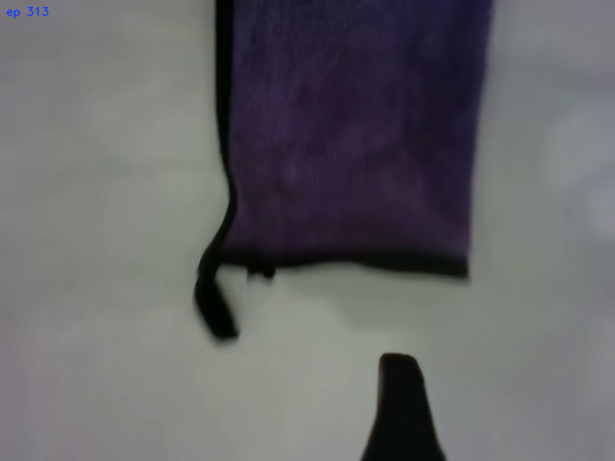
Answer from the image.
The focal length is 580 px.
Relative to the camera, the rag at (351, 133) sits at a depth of 24.7 cm.
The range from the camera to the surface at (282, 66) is 24.8 cm.
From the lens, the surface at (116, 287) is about 27.0 cm away.
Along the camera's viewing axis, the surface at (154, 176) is 26.4 cm out.
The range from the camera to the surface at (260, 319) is 26.9 cm.
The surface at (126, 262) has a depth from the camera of 26.8 cm.
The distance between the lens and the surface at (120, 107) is 26.2 cm.
